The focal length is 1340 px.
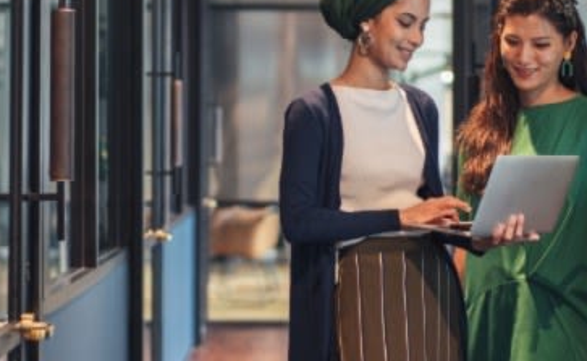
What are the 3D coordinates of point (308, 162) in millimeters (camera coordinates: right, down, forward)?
(29, -35, 2659)

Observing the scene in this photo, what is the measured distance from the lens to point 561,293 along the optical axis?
2755 mm

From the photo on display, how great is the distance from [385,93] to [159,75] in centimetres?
322

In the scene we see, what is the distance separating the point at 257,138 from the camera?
1030cm

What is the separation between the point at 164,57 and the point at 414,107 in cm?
346

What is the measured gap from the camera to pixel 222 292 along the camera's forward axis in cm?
1087

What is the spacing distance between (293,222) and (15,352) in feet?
2.14

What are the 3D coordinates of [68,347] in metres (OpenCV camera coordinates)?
(-0.57, 0.42, 3.40)

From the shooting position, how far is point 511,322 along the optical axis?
2831 mm

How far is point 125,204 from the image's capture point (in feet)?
15.0

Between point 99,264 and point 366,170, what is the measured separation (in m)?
1.50

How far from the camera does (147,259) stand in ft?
17.4

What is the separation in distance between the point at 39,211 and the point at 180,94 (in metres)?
3.62

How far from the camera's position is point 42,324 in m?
2.81

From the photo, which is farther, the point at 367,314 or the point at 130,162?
the point at 130,162

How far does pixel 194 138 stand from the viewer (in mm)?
9155

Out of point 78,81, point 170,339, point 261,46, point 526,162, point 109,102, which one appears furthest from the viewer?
point 261,46

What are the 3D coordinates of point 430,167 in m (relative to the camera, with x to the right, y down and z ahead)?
(0.29, -0.03, 2.81)

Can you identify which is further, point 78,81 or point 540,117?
point 78,81

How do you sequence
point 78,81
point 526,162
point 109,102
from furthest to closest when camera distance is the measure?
point 109,102, point 78,81, point 526,162

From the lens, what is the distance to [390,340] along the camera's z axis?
267cm

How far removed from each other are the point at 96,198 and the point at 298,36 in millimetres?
6725

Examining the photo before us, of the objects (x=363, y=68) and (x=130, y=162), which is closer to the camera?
(x=363, y=68)
